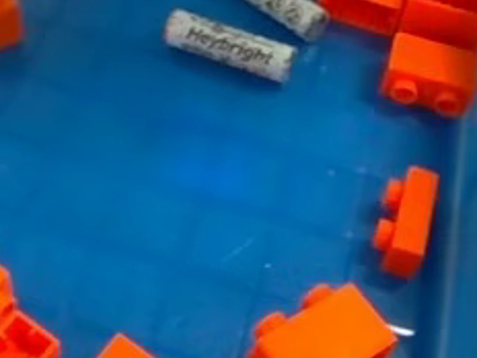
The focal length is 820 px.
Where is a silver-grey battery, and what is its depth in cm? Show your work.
Pixel: (251, 54)
Edges: (165, 24), (290, 66)
Size in pixels = √((290 − 165)² + (66 − 24)²) = 132 px
True size ≈ 4.6 cm
Depth = focal length × true size / size in pixels = 820 × 4.6 / 132 = 28.6 cm
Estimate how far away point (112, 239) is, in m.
0.24
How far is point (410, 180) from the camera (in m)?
0.25
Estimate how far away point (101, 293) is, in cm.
23.0
